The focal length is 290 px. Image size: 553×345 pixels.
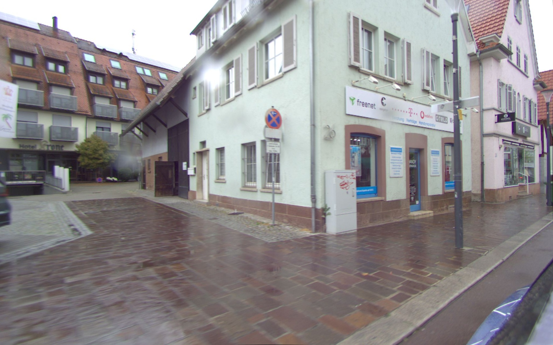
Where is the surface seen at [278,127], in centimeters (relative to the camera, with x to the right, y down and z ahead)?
(15, -111, 783)

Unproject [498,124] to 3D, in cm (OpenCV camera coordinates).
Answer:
(1127, -215, 1431)

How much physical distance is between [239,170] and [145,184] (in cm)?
1550

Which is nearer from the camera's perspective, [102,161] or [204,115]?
[204,115]

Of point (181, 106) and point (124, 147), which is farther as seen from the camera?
point (124, 147)

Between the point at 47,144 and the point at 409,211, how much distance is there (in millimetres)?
30714

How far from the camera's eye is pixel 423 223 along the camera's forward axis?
31.7ft

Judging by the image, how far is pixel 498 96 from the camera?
14338mm

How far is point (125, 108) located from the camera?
31292mm

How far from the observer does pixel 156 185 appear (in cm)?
1585

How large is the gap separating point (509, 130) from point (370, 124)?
12634 millimetres

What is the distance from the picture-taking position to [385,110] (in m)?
8.30

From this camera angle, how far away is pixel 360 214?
760 centimetres

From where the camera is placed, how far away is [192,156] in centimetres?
1391

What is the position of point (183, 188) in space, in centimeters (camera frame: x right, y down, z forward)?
(-476, 100, 1517)

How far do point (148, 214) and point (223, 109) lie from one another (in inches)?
181

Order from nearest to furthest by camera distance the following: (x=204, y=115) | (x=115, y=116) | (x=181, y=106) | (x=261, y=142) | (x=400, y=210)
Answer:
(x=400, y=210)
(x=261, y=142)
(x=204, y=115)
(x=181, y=106)
(x=115, y=116)

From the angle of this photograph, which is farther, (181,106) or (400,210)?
(181,106)

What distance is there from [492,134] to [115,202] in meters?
18.7

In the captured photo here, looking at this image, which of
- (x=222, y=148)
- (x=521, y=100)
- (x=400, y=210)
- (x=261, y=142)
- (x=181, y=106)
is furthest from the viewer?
(x=521, y=100)

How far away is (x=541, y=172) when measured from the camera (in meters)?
20.0

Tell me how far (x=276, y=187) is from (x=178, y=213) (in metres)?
3.61

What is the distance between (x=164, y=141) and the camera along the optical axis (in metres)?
18.0
